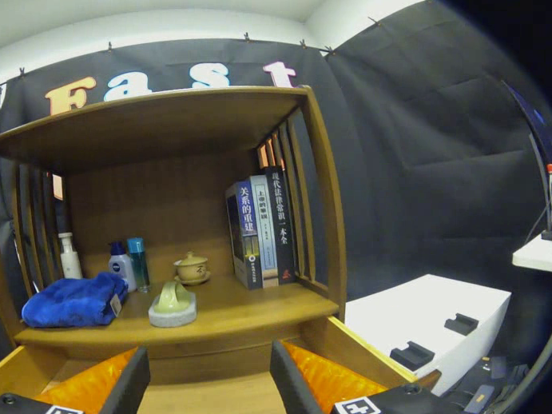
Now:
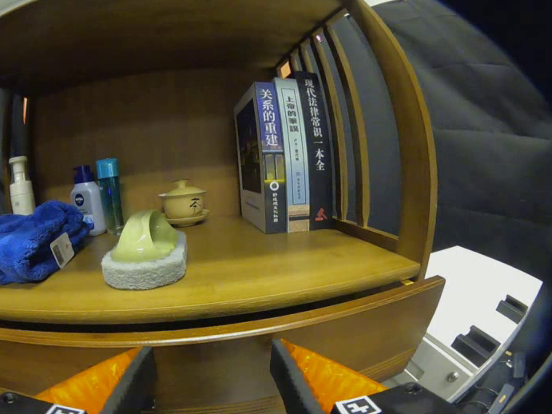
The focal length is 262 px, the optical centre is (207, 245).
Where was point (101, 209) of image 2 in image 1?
[133, 274]
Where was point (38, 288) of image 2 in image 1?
[108, 328]
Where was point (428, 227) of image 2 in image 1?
[341, 283]
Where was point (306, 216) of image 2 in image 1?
[275, 276]
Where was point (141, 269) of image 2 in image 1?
[173, 316]
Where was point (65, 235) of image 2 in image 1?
[116, 295]
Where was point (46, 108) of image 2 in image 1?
[78, 186]
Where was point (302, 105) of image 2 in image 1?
[270, 196]
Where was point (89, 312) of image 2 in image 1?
[147, 339]
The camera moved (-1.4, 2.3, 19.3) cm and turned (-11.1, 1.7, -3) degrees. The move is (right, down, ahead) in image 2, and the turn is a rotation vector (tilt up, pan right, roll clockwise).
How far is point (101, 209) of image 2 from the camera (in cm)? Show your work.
In image 1: (133, 274)
Lens distortion: too large to triangulate
Estimated depth ≈ 45.0 cm
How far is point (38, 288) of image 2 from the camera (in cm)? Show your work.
In image 1: (108, 328)
Lens distortion: too large to triangulate
Estimated depth ≈ 22.5 cm
